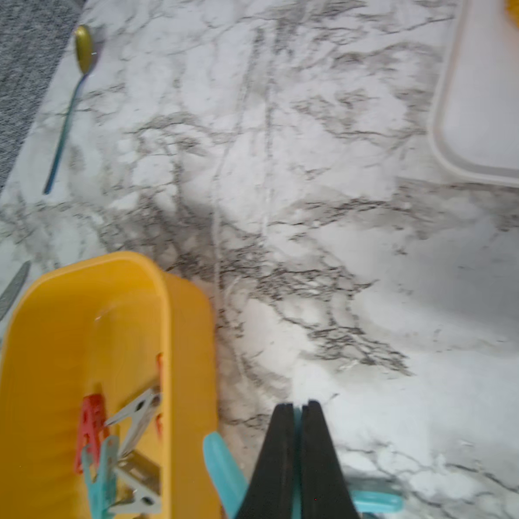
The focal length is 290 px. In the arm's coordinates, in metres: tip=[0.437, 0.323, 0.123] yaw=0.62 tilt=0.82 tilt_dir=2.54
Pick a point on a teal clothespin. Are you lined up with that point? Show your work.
Teal clothespin: pixel (223, 469)
Going straight down, the gripper lands at: (298, 422)
Offset right in the image ≈ -0.022 m
Offset up in the image ≈ -0.012 m
Image right, in the arm's axes = (cos(yaw), sin(yaw)) = (cos(0.62), sin(0.62)) = (0.814, 0.581)
Image up, in the arm's axes = (-sin(yaw), cos(yaw)) = (-0.581, 0.814)
Move = offset right × image right + offset up × image up = -0.022 × (0.814, 0.581) + (-0.012) × (-0.581, 0.814) = (-0.011, -0.023) m
Target = tip + move = (0.437, 0.323) + (-0.011, -0.023) = (0.426, 0.300) m
Length of the move = √((-0.011)² + (-0.023)²) = 0.025 m
Lined up (within 0.02 m)? 0.025 ≥ 0.02, so no
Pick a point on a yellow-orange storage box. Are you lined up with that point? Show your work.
Yellow-orange storage box: pixel (186, 341)
Going straight down, the gripper lands at: (298, 422)
Offset right in the image ≈ -0.098 m
Offset up in the image ≈ 0.026 m
Image right, in the arm's axes = (cos(yaw), sin(yaw)) = (cos(0.62), sin(0.62)) = (0.814, 0.581)
Image up, in the arm's axes = (-sin(yaw), cos(yaw)) = (-0.581, 0.814)
Move = offset right × image right + offset up × image up = -0.098 × (0.814, 0.581) + 0.026 × (-0.581, 0.814) = (-0.095, -0.036) m
Target = tip + move = (0.437, 0.323) + (-0.095, -0.036) = (0.342, 0.287) m
Length of the move = √((-0.095)² + (-0.036)²) = 0.102 m
Lined up (within 0.02 m)? 0.102 ≥ 0.02, so no
